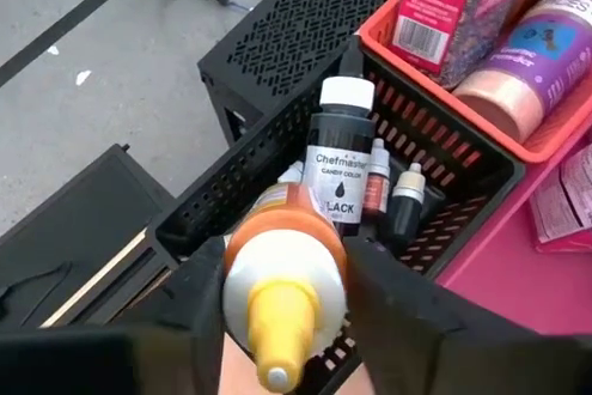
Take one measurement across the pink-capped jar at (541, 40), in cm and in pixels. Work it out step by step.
True span: about 4.5 cm
Endpoints: (520, 20), (580, 76)
Span in pixels = sqrt((580 - 520)^2 + (76 - 20)^2) = 82 px
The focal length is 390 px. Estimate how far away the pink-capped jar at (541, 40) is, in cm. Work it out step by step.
Depth = focal length * true span / span in pixels = 390 * 4.5 / 82 = 21.4 cm
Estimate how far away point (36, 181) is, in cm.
119.4
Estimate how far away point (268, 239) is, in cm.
8.8
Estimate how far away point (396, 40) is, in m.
0.217
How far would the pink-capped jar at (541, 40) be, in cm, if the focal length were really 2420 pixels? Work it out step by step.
Depth = focal length * true span / span in pixels = 2420 * 4.5 / 82 = 132.8 cm
